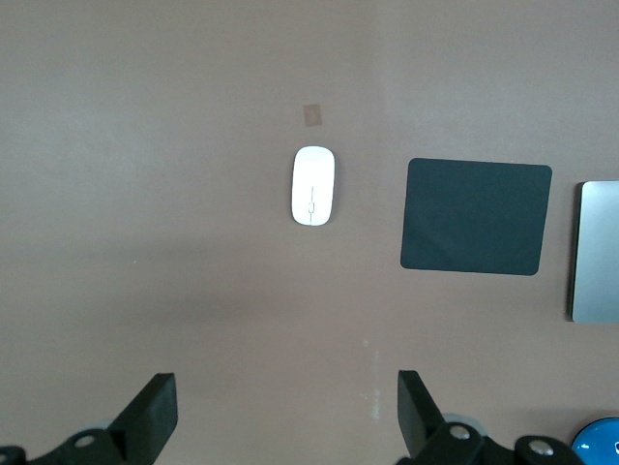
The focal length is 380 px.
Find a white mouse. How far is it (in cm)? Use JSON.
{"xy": [314, 162], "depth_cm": 52.8}
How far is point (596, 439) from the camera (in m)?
0.577
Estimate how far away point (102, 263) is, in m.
0.571
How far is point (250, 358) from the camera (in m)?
0.587
